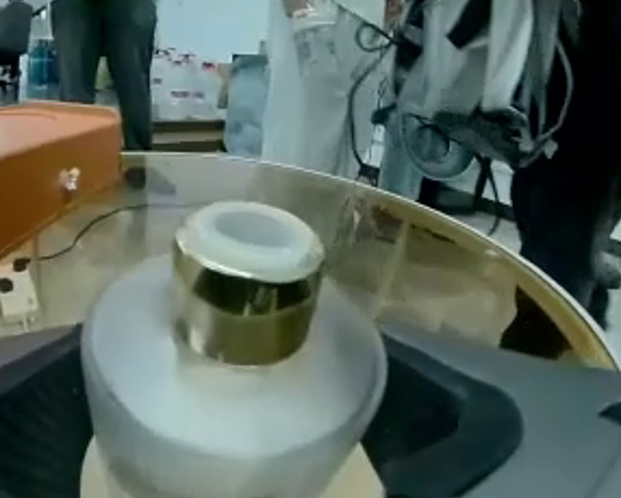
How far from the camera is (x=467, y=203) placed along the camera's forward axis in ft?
6.64

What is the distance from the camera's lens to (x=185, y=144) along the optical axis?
217.3cm

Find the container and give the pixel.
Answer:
[237, 353]

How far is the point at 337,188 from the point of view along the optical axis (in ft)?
1.66

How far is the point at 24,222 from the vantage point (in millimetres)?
158

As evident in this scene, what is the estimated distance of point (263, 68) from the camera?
204.9cm

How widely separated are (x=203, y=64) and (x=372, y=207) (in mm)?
2743

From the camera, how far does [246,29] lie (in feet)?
8.53

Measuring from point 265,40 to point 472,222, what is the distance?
7.333 feet

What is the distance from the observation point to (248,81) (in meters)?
2.14

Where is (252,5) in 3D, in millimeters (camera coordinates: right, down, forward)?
(-432, -2237, 2476)

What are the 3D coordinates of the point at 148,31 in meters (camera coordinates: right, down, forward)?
(-0.622, -0.862, 1.008)

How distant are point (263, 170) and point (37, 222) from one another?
1.199 feet

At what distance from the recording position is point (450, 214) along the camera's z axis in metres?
2.01
